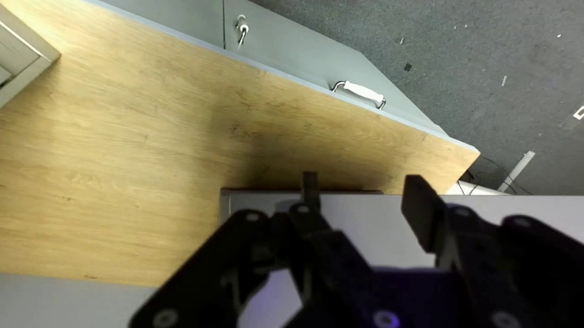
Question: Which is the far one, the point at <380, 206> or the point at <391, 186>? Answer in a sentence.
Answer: The point at <391, 186> is the more distant one.

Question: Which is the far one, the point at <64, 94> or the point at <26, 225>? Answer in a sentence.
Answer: The point at <26, 225> is the more distant one.

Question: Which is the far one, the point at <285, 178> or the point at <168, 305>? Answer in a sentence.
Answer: The point at <285, 178> is the more distant one.

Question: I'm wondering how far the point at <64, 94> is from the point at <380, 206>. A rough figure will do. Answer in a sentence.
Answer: It comes to 51 cm.

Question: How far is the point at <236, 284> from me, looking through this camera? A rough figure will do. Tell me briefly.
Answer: 10 cm from the camera.

